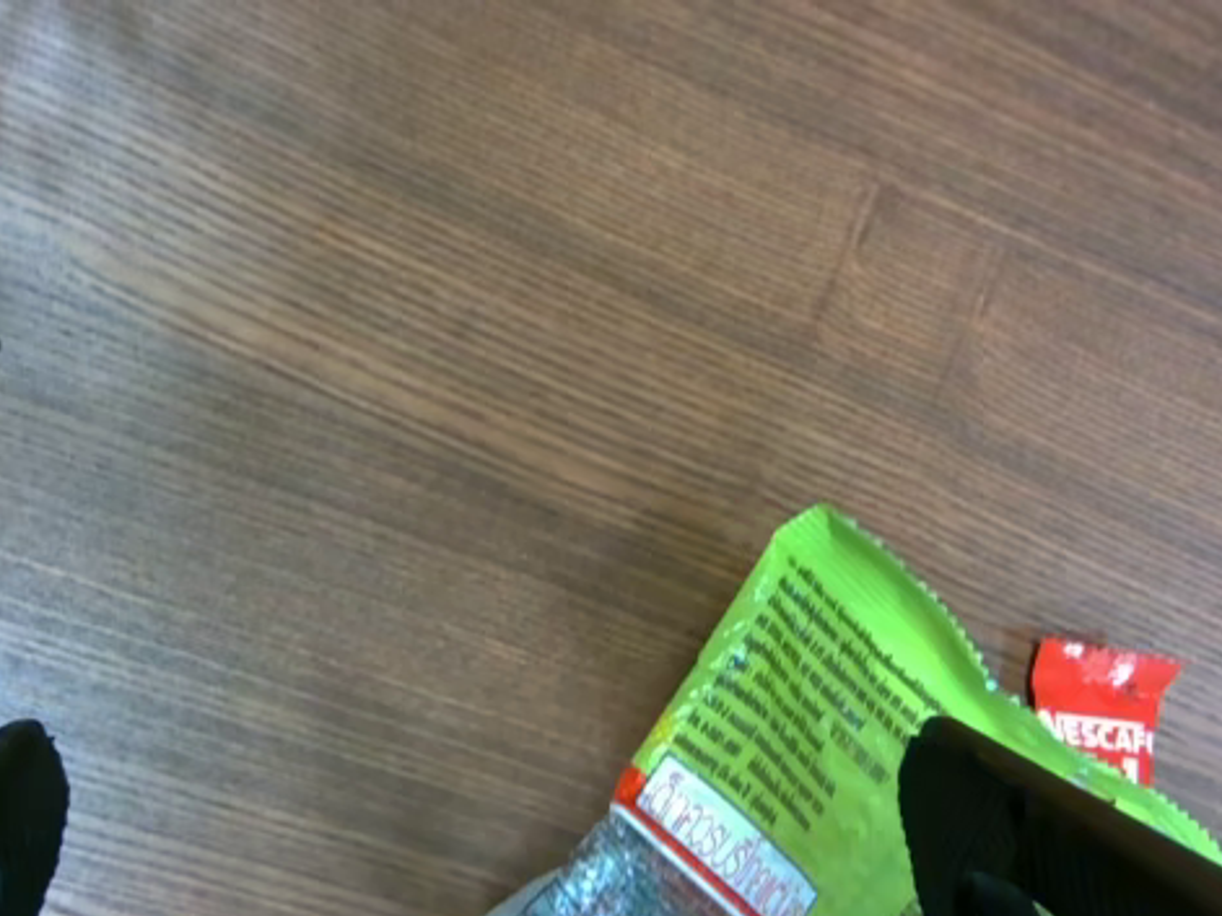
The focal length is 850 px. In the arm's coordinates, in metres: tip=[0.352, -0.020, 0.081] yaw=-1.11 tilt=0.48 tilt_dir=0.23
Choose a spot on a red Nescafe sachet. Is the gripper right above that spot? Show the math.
Red Nescafe sachet: pixel (1101, 707)
Where the gripper would land: (433, 624)
Offset right in the picture ≈ 0.161 m
Offset up in the picture ≈ -0.021 m
Picture right, in the arm's axes = (cos(yaw), sin(yaw)) = (cos(-1.11), sin(-1.11)) = (0.445, -0.896)
Picture up, in the arm's axes = (-sin(yaw), cos(yaw)) = (0.896, 0.445)
Move = offset right × picture right + offset up × picture up = 0.161 × (0.445, -0.896) + (-0.021) × (0.896, 0.445) = (0.053, -0.154) m
Goal = tip + move = (0.352, -0.020) + (0.053, -0.154) = (0.405, -0.174) m
Length of the move = √(0.053² + (-0.154)²) = 0.163 m
Lined up (within 0.02 m)? 0.163 ≥ 0.02, so no
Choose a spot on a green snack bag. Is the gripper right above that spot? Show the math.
Green snack bag: pixel (849, 701)
Where the gripper would land: (433, 624)
Offset right in the picture ≈ 0.086 m
Offset up in the picture ≈ -0.014 m
Picture right, in the arm's axes = (cos(yaw), sin(yaw)) = (cos(-1.11), sin(-1.11)) = (0.445, -0.896)
Picture up, in the arm's axes = (-sin(yaw), cos(yaw)) = (0.896, 0.445)
Move = offset right × picture right + offset up × picture up = 0.086 × (0.445, -0.896) + (-0.014) × (0.896, 0.445) = (0.026, -0.083) m
Goal = tip + move = (0.352, -0.020) + (0.026, -0.083) = (0.378, -0.103) m
Length of the move = √(0.026² + (-0.083)²) = 0.087 m
Lined up (within 0.02 m)? 0.087 ≥ 0.02, so no
